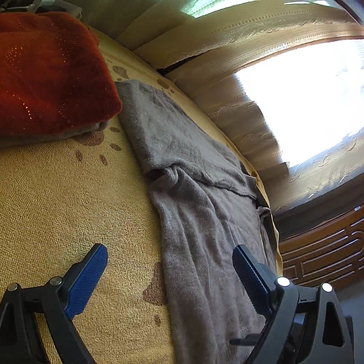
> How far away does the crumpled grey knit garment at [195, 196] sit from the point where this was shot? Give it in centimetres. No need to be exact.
21
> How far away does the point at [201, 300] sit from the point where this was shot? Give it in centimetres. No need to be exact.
14
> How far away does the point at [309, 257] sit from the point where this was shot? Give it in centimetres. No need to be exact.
141
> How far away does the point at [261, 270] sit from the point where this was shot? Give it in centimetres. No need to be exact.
7
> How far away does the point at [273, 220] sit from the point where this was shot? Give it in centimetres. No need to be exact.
94
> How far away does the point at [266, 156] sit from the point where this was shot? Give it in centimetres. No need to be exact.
65
